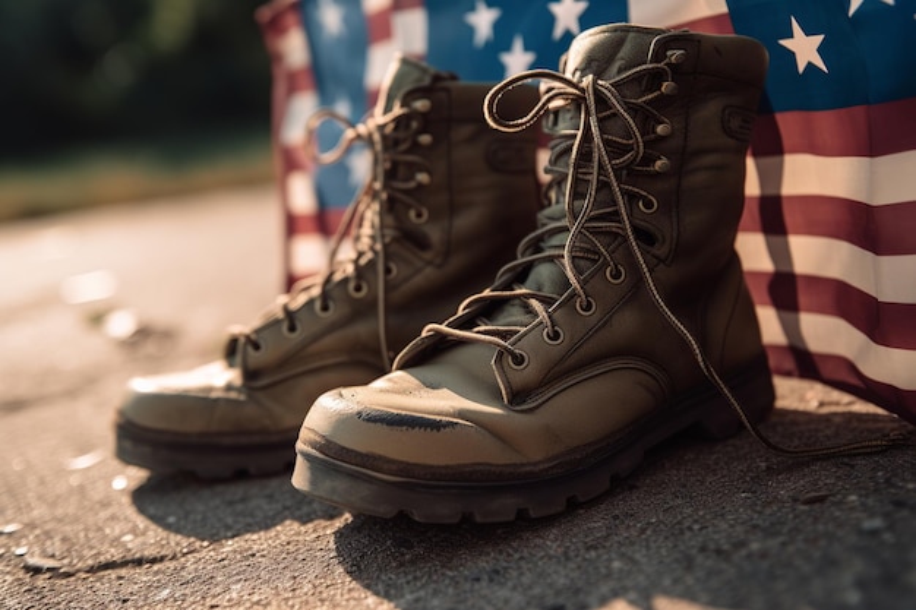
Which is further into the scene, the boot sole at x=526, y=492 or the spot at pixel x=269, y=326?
the spot at pixel x=269, y=326
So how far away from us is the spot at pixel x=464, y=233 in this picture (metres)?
approx. 1.043 metres
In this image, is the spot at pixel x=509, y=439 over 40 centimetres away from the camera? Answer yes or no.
yes
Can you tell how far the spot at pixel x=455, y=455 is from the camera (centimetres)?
approx. 84.4 centimetres
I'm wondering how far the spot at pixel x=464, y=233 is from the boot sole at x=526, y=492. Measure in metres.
approx. 0.241 metres
